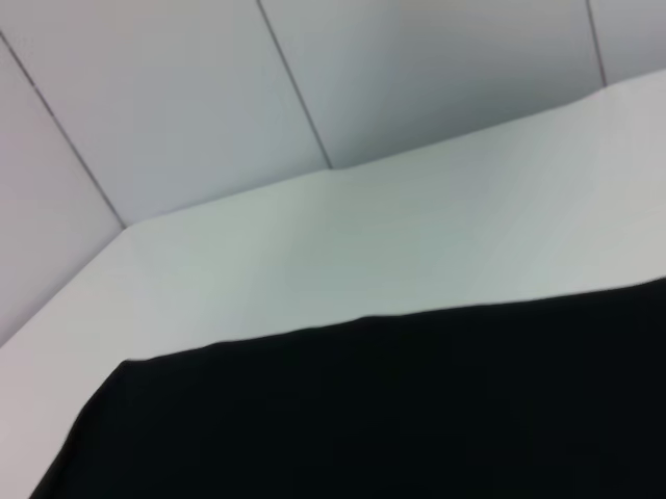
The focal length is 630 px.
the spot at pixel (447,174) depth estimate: 74 cm
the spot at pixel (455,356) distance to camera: 46 cm
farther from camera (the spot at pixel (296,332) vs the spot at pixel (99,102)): the spot at pixel (99,102)
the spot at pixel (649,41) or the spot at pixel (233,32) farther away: the spot at pixel (233,32)
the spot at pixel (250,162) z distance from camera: 94 cm
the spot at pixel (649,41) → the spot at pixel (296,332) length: 52 cm
